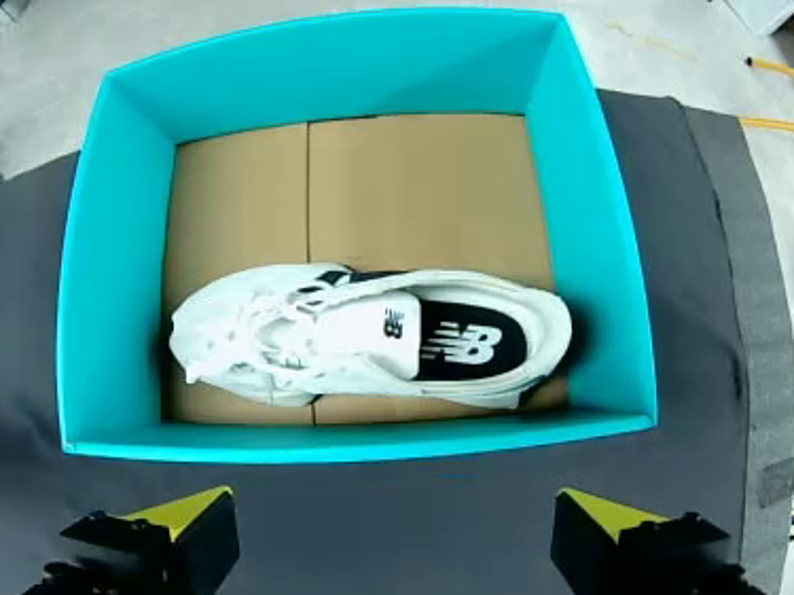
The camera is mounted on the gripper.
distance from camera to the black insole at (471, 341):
31 centimeters
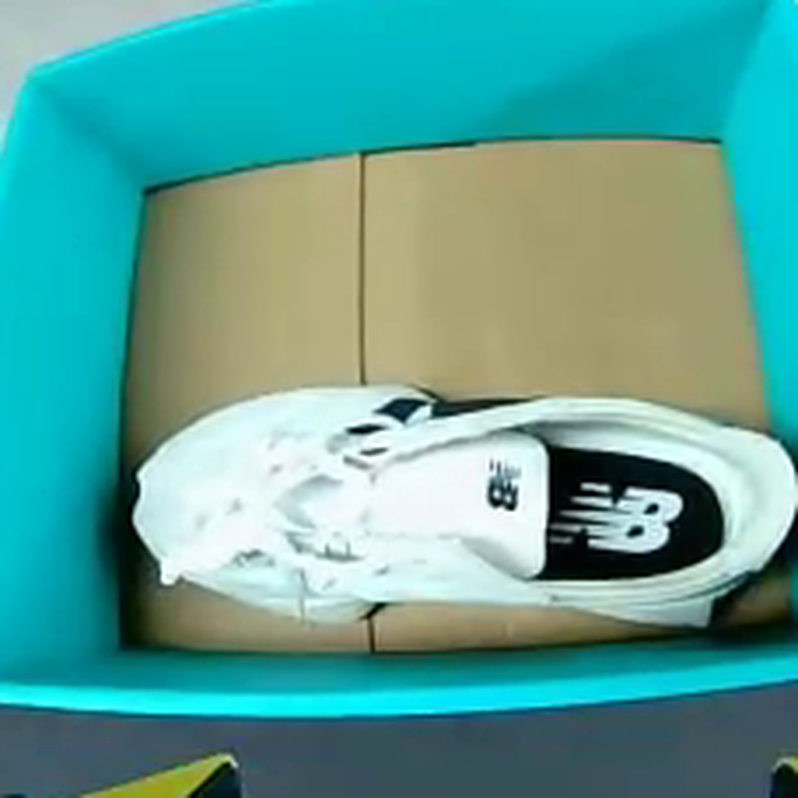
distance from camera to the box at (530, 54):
31 centimeters
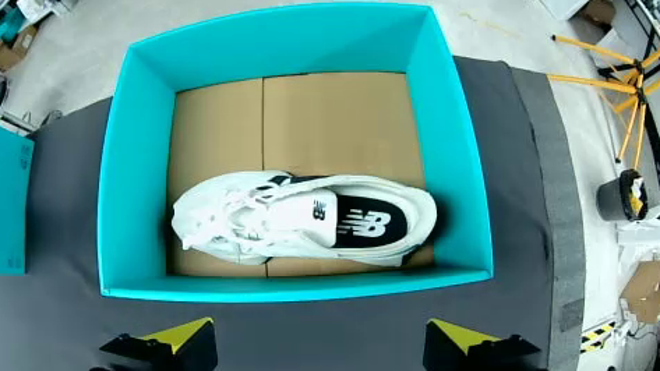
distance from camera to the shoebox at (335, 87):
38 centimeters
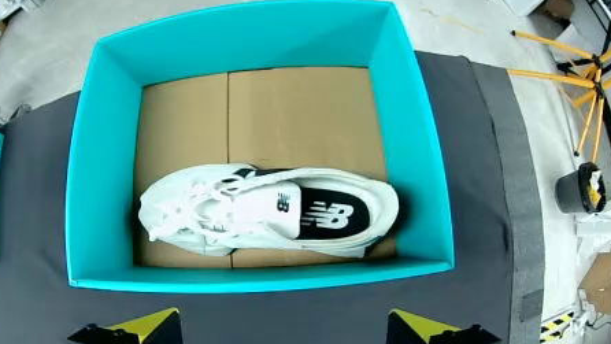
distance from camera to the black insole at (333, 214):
31 centimeters
